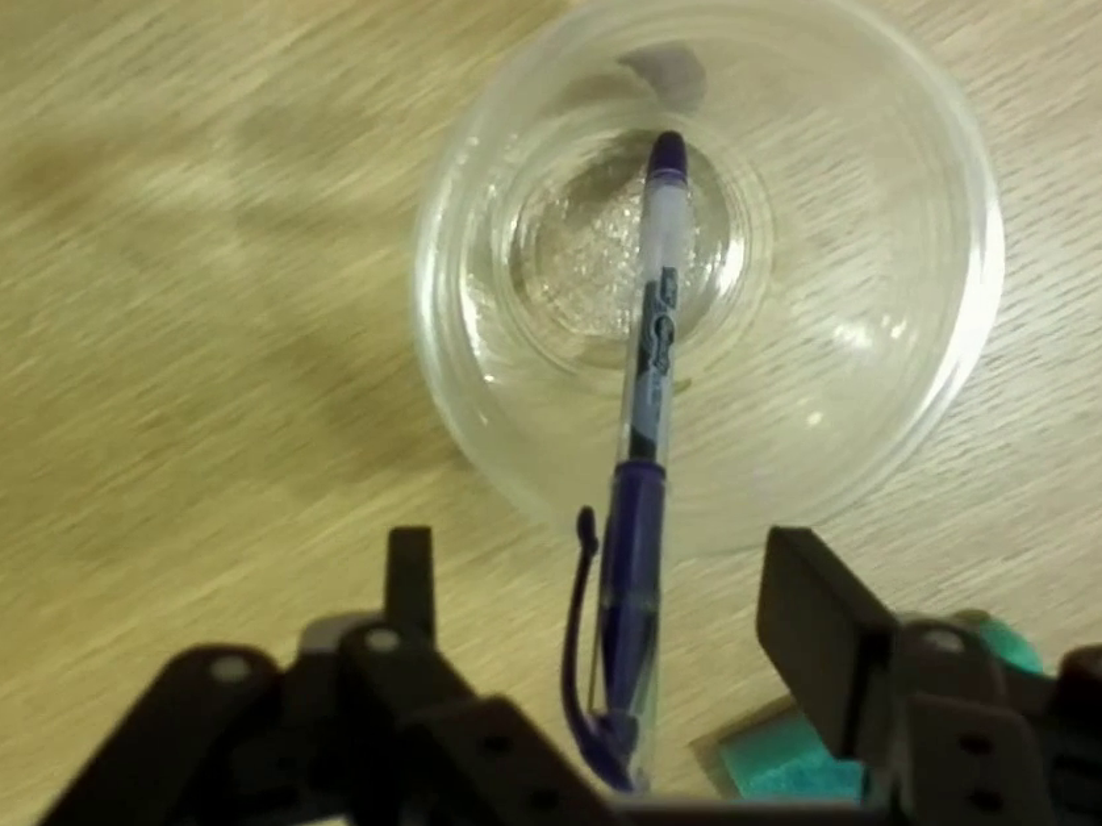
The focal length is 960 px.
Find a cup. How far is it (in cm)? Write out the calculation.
Position in the image: (865, 251)
Edges: (413, 281), (1001, 281)
Size in pixels = 1001 - 413 = 588 px
Real size ~ 13.8 cm
Distance = focal length * real size / size in pixels = 960 * 13.8 / 588 = 22.5 cm
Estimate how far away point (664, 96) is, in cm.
21.4
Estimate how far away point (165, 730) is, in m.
0.103
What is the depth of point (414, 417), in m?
0.238
